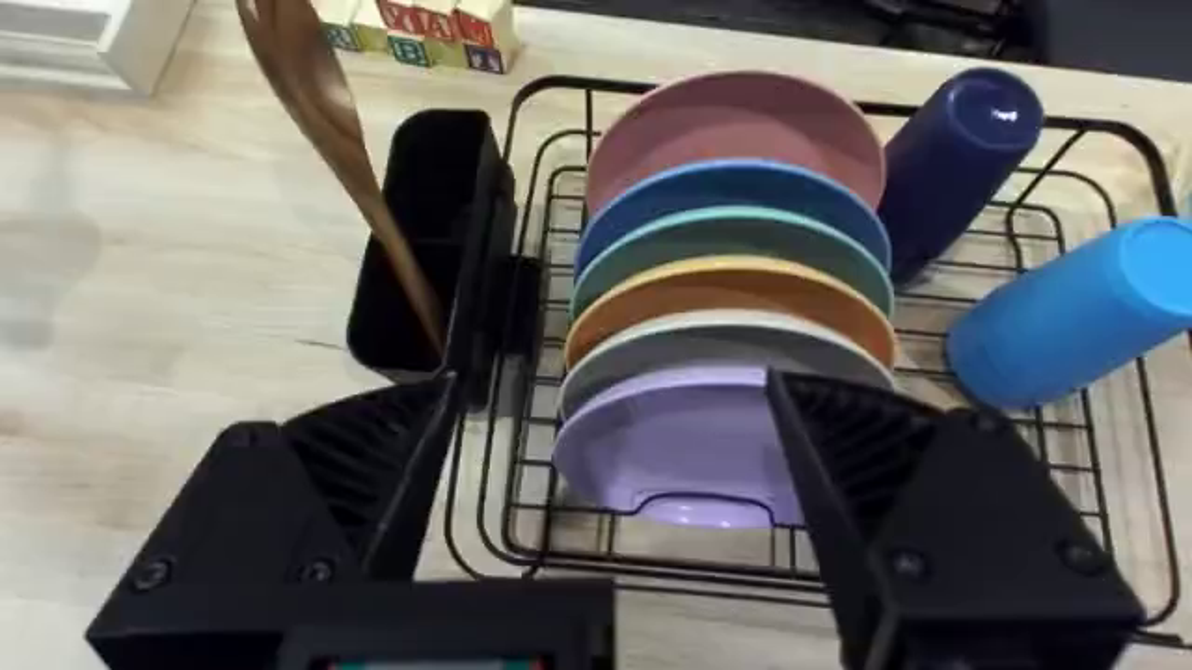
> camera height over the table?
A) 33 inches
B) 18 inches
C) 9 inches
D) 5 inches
B)
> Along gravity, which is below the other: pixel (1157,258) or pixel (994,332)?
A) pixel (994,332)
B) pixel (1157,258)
A)
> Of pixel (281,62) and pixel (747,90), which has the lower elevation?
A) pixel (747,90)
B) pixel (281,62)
A)
